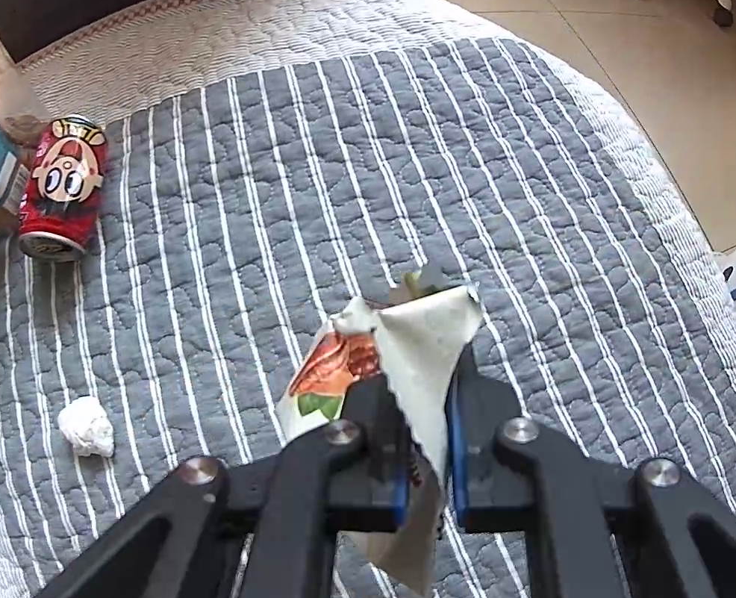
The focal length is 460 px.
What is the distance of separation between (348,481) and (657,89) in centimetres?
94.1

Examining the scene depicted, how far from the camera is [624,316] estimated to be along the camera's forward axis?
0.26m

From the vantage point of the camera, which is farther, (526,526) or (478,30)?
(478,30)

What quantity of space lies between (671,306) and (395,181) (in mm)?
202

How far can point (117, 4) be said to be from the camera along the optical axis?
1.059 ft

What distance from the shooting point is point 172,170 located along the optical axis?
0.27 metres

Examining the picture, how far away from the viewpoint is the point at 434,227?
0.27 m

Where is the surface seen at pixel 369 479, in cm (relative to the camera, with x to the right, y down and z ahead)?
(-0.1, 3.2, 7.8)

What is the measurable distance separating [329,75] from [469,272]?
17.1 centimetres

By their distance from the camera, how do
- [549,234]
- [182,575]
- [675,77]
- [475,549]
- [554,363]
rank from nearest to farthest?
1. [182,575]
2. [475,549]
3. [554,363]
4. [549,234]
5. [675,77]

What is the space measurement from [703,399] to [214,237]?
32.9cm

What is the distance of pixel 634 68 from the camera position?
2.340 feet

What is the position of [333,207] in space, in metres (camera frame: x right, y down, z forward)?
(-0.022, -0.055, 0.276)

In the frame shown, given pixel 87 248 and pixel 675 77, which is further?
pixel 675 77

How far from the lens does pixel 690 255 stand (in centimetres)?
26.8

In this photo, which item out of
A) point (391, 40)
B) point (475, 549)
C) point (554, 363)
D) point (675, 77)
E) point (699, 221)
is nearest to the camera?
point (475, 549)

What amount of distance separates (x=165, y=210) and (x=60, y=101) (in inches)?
6.63

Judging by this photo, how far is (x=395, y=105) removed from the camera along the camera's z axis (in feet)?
0.97

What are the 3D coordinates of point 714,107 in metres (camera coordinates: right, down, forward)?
(0.720, -0.378, 0.694)

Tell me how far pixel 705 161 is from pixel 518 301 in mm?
690

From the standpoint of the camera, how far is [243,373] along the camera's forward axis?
245 mm

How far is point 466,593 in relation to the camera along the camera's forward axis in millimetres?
205

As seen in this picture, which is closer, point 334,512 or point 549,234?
point 334,512
